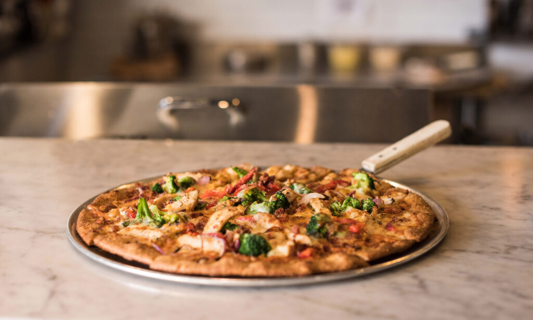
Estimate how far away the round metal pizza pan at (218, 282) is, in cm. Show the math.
Edge pixels: (69, 241), (448, 219)
Real size ≈ 30.7 cm
Size in pixels = √((448 - 69)² + (241 - 219)²) = 380 px
Focal length ≈ 780 px
Depth = focal length · real size / size in pixels = 780 · 30.7 / 380 = 63.0 cm
